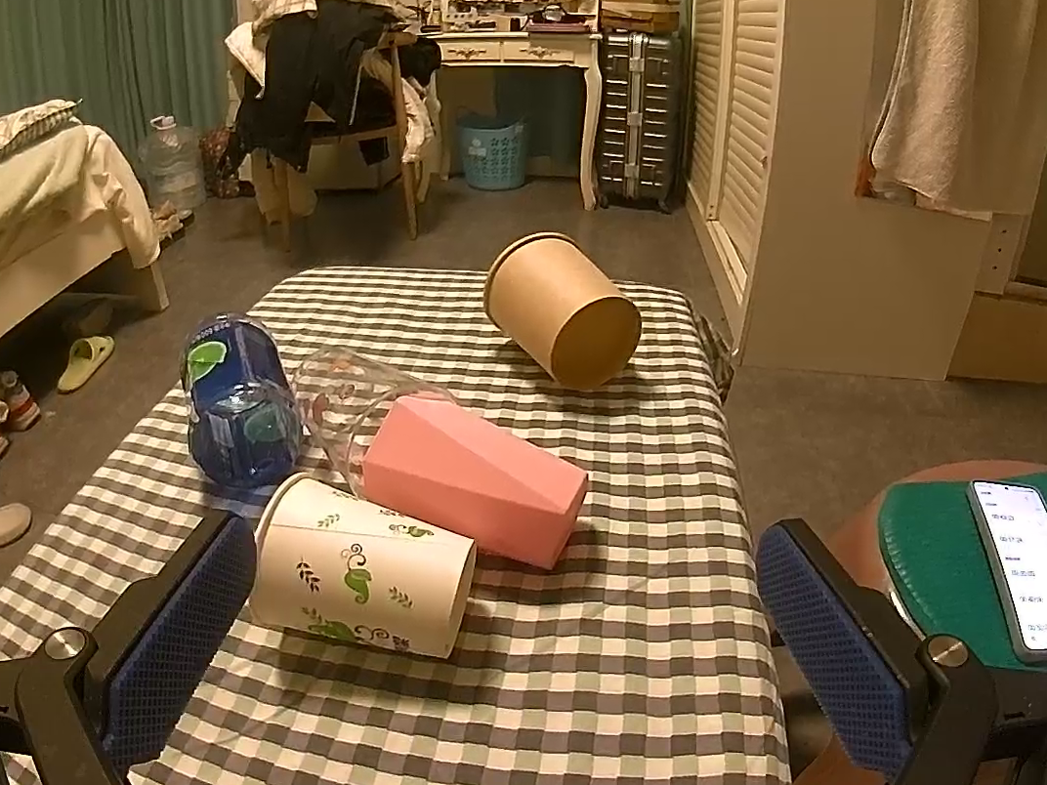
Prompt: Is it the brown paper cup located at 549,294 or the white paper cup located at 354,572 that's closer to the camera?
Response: white paper cup

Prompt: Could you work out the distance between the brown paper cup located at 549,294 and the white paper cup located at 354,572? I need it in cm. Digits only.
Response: 23.5

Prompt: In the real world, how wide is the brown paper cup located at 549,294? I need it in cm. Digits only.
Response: 7.3

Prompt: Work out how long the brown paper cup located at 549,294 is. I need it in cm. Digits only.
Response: 11.8

